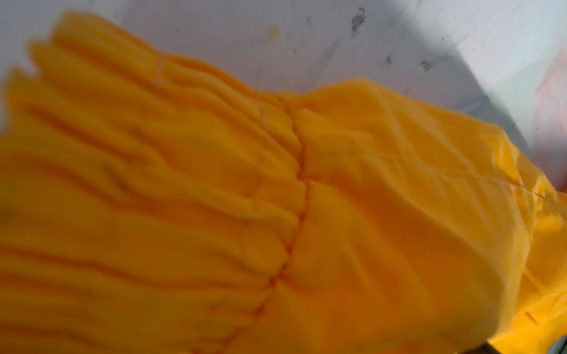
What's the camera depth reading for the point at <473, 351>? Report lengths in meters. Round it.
0.08 m

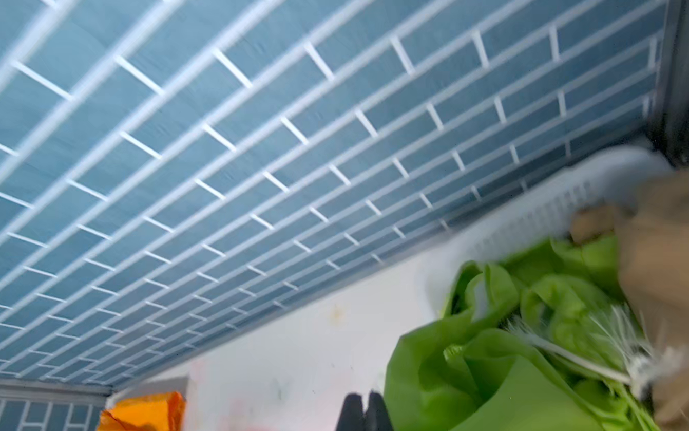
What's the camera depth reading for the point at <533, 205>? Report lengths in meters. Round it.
0.36 m

